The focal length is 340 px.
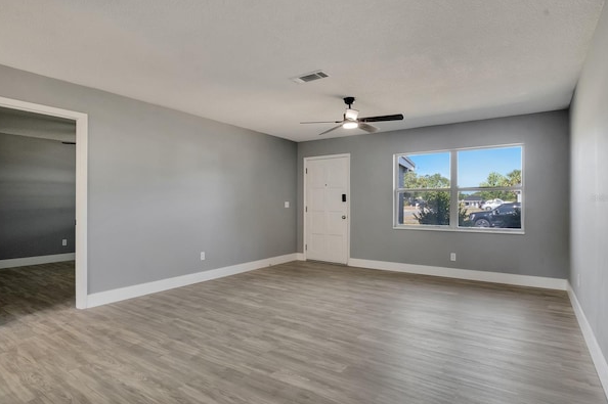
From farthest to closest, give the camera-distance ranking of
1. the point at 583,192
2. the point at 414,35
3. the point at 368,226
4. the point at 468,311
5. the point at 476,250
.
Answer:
the point at 368,226
the point at 476,250
the point at 468,311
the point at 583,192
the point at 414,35

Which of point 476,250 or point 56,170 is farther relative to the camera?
point 56,170

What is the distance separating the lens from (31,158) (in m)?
6.78

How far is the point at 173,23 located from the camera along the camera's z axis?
253 cm

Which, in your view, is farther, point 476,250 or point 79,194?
point 476,250

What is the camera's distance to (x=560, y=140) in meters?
4.97

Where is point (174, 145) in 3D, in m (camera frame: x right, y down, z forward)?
(-1.95, -0.85, 5.05)

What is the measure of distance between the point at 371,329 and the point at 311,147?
4748mm

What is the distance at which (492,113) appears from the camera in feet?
16.8

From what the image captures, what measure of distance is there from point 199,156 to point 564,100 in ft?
17.2

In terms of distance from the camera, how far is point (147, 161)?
4.70 meters

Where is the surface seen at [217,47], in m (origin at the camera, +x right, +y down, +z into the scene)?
(-0.76, -1.35, 2.94)

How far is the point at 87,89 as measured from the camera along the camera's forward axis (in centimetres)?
404

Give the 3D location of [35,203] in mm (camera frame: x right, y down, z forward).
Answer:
(-5528, 18, 6902)

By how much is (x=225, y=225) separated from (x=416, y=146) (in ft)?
12.1

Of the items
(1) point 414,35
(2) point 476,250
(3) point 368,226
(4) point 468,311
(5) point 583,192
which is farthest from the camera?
(3) point 368,226

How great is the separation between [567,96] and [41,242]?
372 inches

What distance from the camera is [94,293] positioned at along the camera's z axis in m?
4.10

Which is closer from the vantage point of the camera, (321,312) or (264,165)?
(321,312)

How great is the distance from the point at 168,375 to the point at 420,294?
3.41 m

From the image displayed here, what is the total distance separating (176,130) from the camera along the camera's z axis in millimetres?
5079

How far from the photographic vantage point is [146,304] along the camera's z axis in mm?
4225

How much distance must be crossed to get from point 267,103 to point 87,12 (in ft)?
8.10
